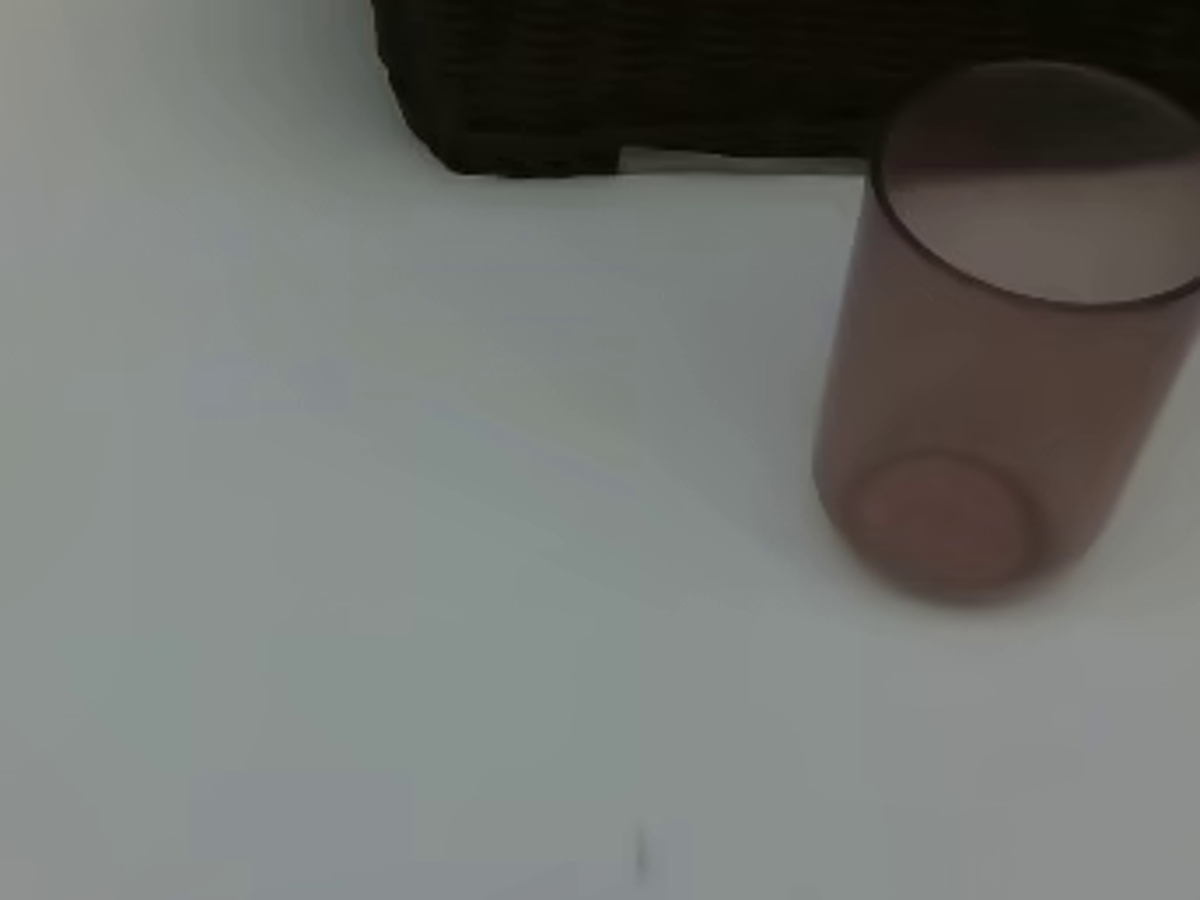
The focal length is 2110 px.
Operator: Could you tell me how long the cup is in the real world? No need to be exact.
Robot: It measures roughly 11 centimetres.
Operator: What width must the gripper clear to close on the cup? No need to be exact.
Robot: That'd be about 7 centimetres.
